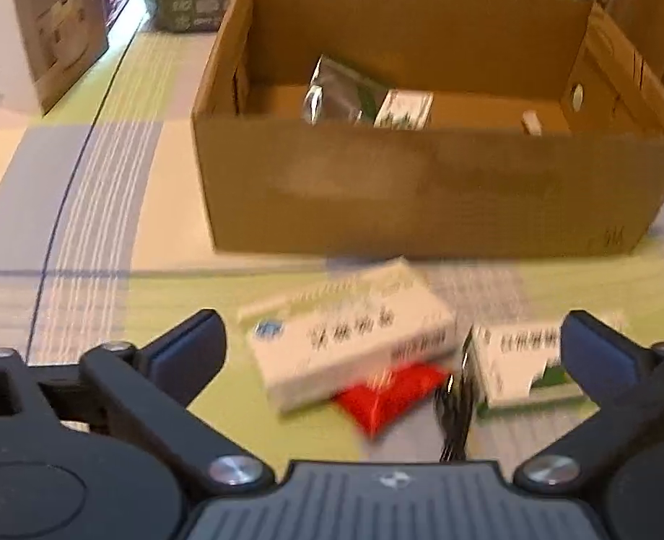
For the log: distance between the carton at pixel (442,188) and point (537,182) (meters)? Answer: ~0.064 meters.
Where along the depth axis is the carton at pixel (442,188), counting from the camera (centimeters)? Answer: ~33.2 centimeters.
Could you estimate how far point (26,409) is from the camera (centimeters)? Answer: ~7.4 centimeters.
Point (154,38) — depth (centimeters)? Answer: ~55.9 centimeters.
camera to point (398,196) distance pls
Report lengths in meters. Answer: ~0.340 meters.
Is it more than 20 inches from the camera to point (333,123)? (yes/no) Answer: No.
